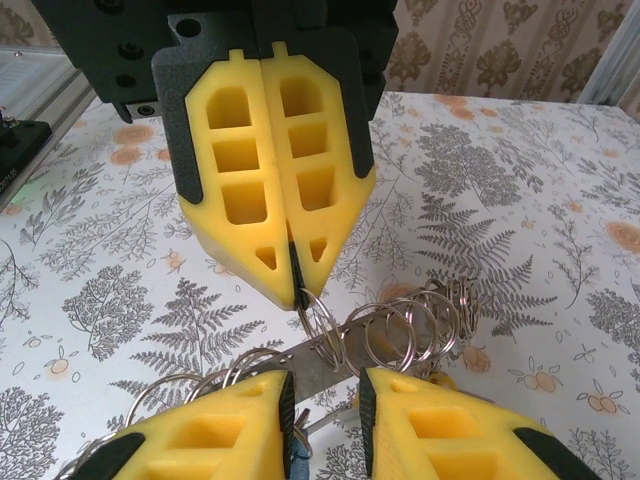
Question: What is the depth value of the point at x=24, y=171?
Answer: Approx. 35.5 cm.

Question: Which is the closer of the two, the point at x=131, y=314 or the point at x=219, y=232?
Answer: The point at x=219, y=232.

Question: How much extra depth does the point at x=46, y=87 have over the point at x=253, y=331?
Answer: Approx. 21.0 cm.

